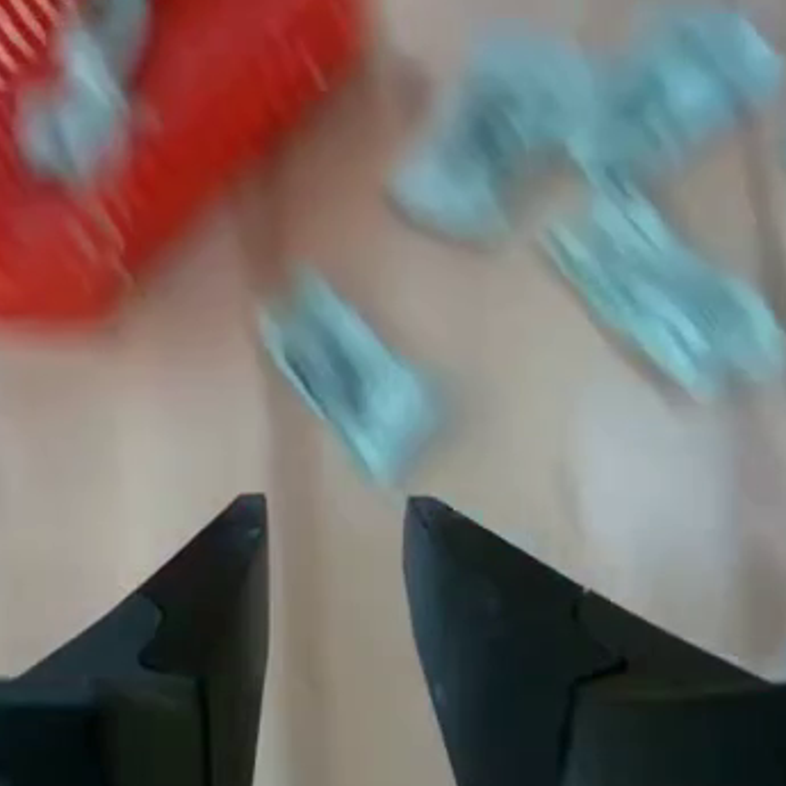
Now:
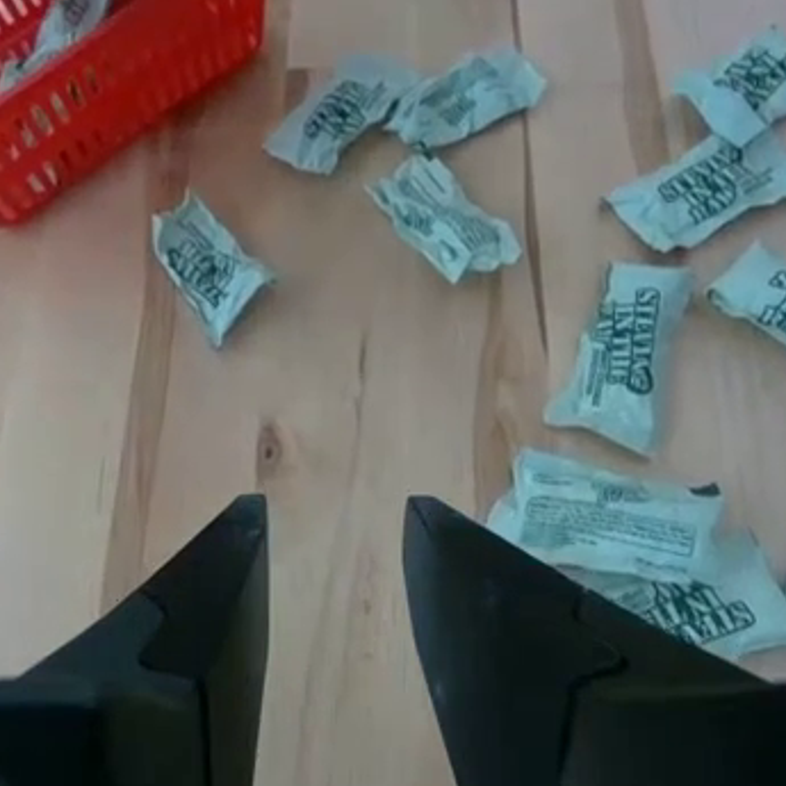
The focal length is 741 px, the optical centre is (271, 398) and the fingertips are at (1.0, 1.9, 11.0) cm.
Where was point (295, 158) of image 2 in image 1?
[433, 205]
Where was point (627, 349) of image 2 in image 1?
out of view
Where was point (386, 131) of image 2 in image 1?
[554, 154]
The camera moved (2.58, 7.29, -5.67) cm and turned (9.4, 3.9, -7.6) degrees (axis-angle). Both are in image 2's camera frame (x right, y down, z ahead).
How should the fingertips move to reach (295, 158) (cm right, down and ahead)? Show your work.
Same point in image 1: (433, 205)
Lens distortion: small
Corrected for the turn = (433, 205) rotated by (-9.4, -3.9, 7.6) degrees = (393, 351)
Disparity in y = 351 - 158 = 193 px
Pixels from centre = 351 - 398 = -47 px
Depth = (focal length · move down - pixels from centre · move ahead) / disparity = (741 · 7.29 - (-47) · (-5.67)) / 193 = (5401.89 - 266.49) / 193 = 5135.4 / 193 = 26.6 cm
Right of the camera = (x - centre x) · depth / focal length = (295 - 271) · 26.6 / 741 = 0.9 cm
Down from the camera = (y - centre y) · depth / focal length = (158 - 398) · 26.6 / 741 = -8.6 cm
Offset = (right, down, depth) - fingertips = (0.9, -8.6, 26.6) - (1.0, 1.9, 11.0) = (-0.1, -10.5, 15.6) cm
Between the fingers? no
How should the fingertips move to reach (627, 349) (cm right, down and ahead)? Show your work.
Same point in image 1: out of view, so can't triangulate
Estimated depth ≈ 21.0 cm
Right of the camera = (x - centre x) · depth / focal length = (627 - 271) · 21.0 / 741 = 10.1 cm
Down from the camera = (y - centre y) · depth / focal length = (349 - 398) · 21.0 / 741 = -1.4 cm
Offset = (right, down, depth) - fingertips = (10.1, -1.4, 21.0) - (1.0, 1.9, 11.0) = (9.1, -3.3, 10.0) cm
Between the fingers? no
